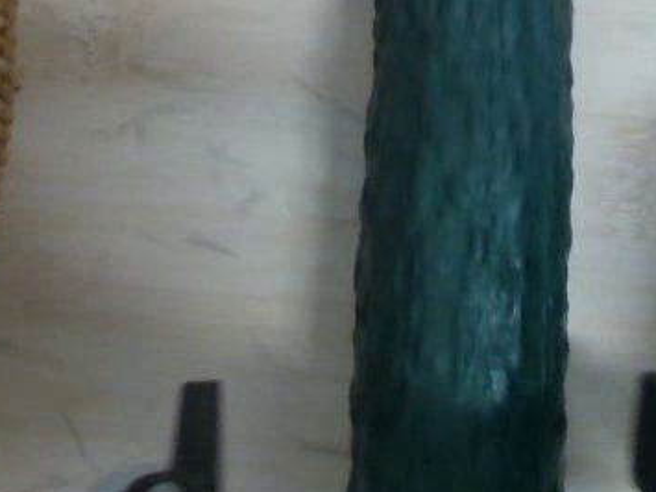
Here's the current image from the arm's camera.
Operator: Estimate depth: pixel (424, 383). Report lengths in centimeters. Number only.
Robot: 19.4
Operator: Given the cucumber at (464, 128) and pixel (599, 278), return the one closer to the camera.
Robot: cucumber at (464, 128)
Operator: What depth does the camera see pixel (54, 84) at (centimeters)? Number only.
Robot: 23.1
Operator: Taking 10 centimeters as the threshold, is pixel (623, 113) beyond it from the camera? Return a boolean.
Robot: True
